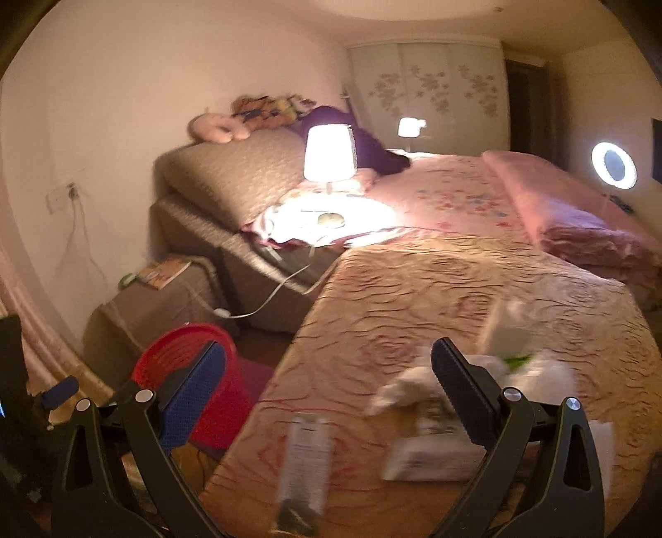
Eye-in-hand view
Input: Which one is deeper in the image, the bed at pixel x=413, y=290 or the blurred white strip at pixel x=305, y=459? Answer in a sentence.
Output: Ranking the blurred white strip at pixel x=305, y=459 and the bed at pixel x=413, y=290 by depth, the farther comes out as the bed.
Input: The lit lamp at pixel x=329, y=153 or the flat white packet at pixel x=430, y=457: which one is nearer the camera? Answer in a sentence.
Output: The lit lamp at pixel x=329, y=153 and the flat white packet at pixel x=430, y=457 differ in depth, and the closer of them is the flat white packet.
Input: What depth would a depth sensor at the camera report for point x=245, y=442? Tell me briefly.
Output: Looking through the camera, point x=245, y=442 is about 0.185 metres away.
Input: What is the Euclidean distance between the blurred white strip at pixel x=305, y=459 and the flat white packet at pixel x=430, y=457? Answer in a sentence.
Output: distance from the blurred white strip at pixel x=305, y=459 to the flat white packet at pixel x=430, y=457 is roughly 0.093 metres
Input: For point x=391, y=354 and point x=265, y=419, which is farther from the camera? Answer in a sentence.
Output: Of the pair point x=391, y=354 and point x=265, y=419, the one farther out is point x=391, y=354.
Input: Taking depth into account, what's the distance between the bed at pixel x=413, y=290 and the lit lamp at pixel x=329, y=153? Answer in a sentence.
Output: The segment joining the bed at pixel x=413, y=290 and the lit lamp at pixel x=329, y=153 has a length of 0.619 metres.
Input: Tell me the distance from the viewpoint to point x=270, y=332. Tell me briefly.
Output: Point x=270, y=332 lies at roughly 1.123 metres from the camera.
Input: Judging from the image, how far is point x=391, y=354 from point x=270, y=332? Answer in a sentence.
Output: The real-world distance between point x=391, y=354 and point x=270, y=332 is approximately 0.948 metres.
